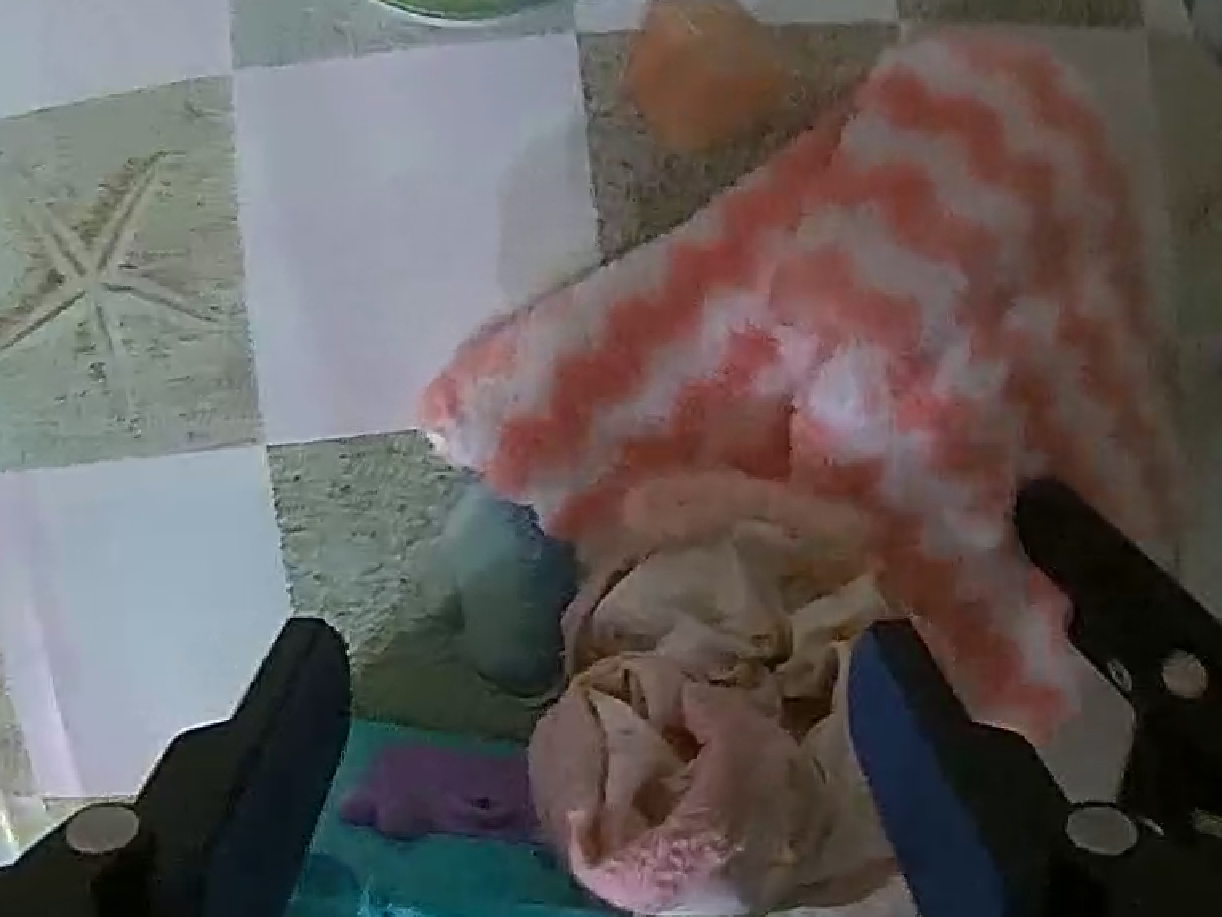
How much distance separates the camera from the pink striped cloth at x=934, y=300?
138 millimeters
